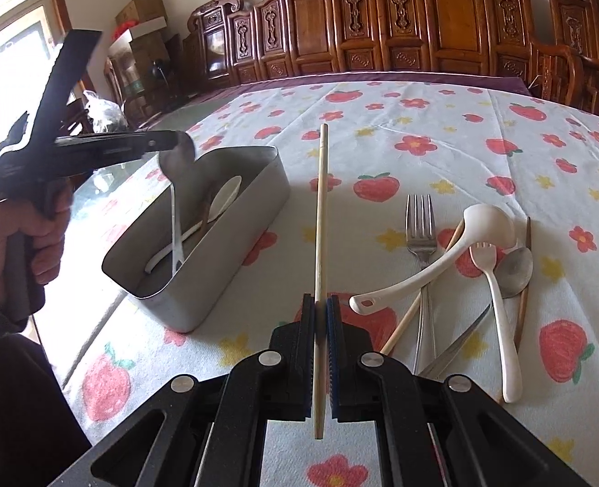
(1) If you measured from the camera, would the white ladle spoon located at column 488, row 222 or the metal fork located at column 419, row 222 be closer?
(A) the white ladle spoon
(B) the metal fork
Solution: A
(2) The white spork located at column 502, row 315 or the metal spoon located at column 178, row 161: which one is farther away from the camera?
(A) the metal spoon
(B) the white spork
Solution: A
(3) Range to the metal tray located at column 249, row 220?
(A) 52.3 cm
(B) 25.4 cm
(C) 107.7 cm
Solution: B
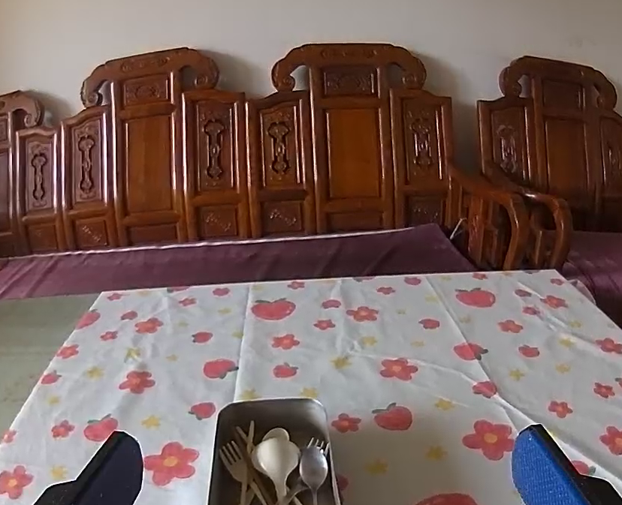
(4) If you measured from the camera, would the utensils located at column 280, row 487 or pixel column 369, row 336 be closer?
(A) pixel column 369, row 336
(B) the utensils located at column 280, row 487
Solution: B
(5) Pixel column 173, row 372 or pixel column 361, row 3: which one is farther away from the camera?
(A) pixel column 173, row 372
(B) pixel column 361, row 3
Solution: B
(6) Range to pixel column 152, row 55?
(A) 100.2 cm
(B) 145.1 cm
(C) 210.2 cm
(D) 304.3 cm
Solution: B
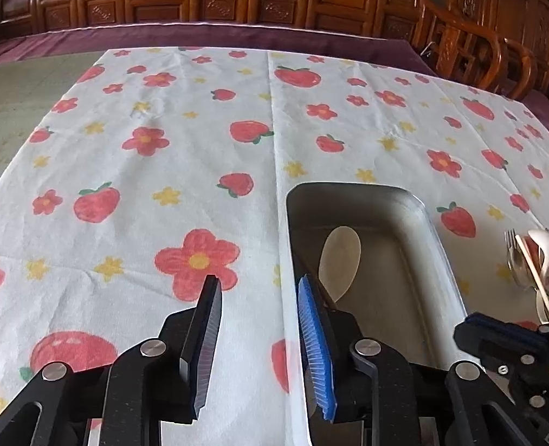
(7) If you measured from the camera, would pixel column 407, row 68 or the cloth-covered table located at column 165, row 159 be closer?
(A) the cloth-covered table located at column 165, row 159
(B) pixel column 407, row 68
Solution: A
(8) Pixel column 36, row 203 or pixel column 305, row 159: which one is farther away from the camera?
(A) pixel column 305, row 159
(B) pixel column 36, row 203
Solution: A
(9) Range to pixel column 177, row 251?
(A) 17.6 cm
(B) 27.2 cm
(C) 42.0 cm
(D) 11.4 cm
Solution: B
